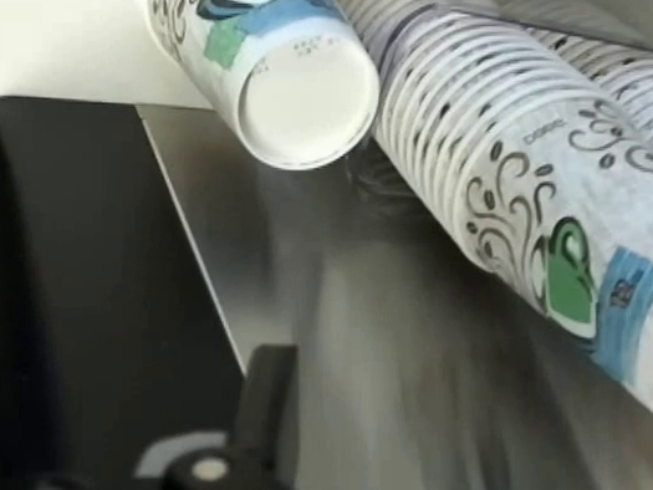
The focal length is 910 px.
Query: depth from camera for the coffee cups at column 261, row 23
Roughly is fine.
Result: 35 centimetres
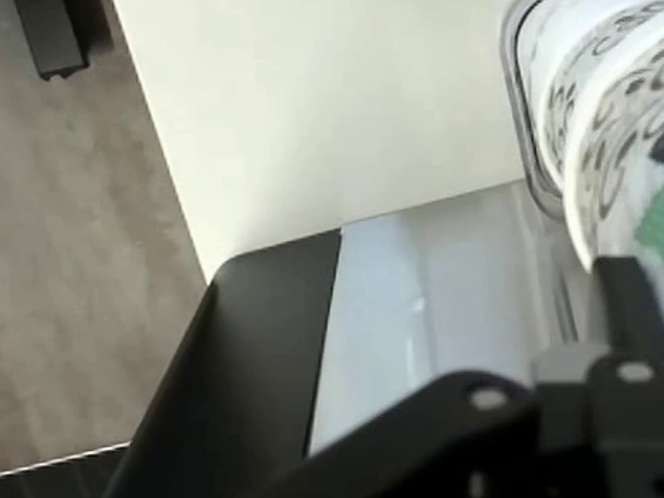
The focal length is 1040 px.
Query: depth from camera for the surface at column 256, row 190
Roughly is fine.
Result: 57 centimetres
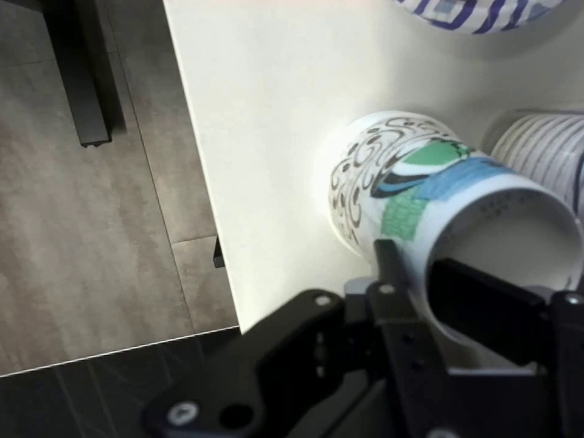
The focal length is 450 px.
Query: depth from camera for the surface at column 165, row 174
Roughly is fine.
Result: 113 centimetres
